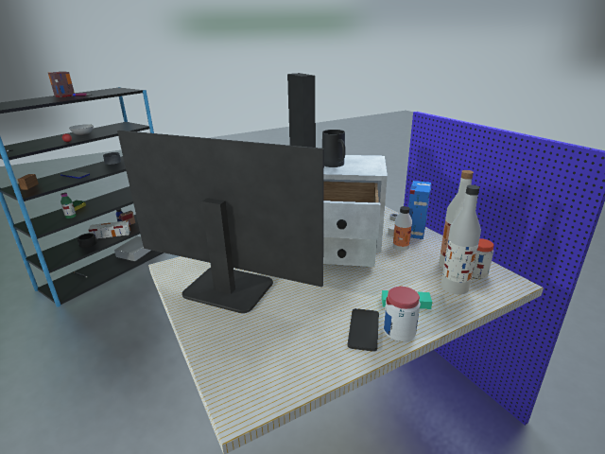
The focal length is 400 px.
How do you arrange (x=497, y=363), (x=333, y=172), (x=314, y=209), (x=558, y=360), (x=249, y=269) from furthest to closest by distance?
1. (x=558, y=360)
2. (x=497, y=363)
3. (x=333, y=172)
4. (x=249, y=269)
5. (x=314, y=209)

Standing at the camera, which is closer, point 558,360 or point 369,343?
point 369,343

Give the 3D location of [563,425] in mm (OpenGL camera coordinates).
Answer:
(962, -729, -1460)

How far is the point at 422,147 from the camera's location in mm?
1586

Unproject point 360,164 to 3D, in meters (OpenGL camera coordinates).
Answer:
(0.190, 0.206, -1.299)

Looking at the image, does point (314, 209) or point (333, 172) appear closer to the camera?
point (314, 209)

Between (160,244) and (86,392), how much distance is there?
91.8 cm

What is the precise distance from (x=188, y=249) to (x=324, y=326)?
44.4cm

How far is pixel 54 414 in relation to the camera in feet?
5.06

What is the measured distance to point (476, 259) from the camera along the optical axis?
3.711ft

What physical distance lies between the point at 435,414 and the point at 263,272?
0.96 metres

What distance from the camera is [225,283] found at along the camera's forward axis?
1089 mm

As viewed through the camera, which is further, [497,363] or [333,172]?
[497,363]

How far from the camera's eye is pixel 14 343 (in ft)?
6.24

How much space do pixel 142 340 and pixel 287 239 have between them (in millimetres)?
1291

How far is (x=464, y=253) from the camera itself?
1037 millimetres

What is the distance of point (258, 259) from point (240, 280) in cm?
15.1

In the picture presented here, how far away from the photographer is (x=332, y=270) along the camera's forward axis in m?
1.22

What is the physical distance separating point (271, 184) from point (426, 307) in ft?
1.69

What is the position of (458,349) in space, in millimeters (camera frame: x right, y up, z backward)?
(659, -516, -1671)

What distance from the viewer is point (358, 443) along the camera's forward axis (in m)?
1.41

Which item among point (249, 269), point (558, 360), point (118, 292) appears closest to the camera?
point (249, 269)

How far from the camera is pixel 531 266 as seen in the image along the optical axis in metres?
1.29
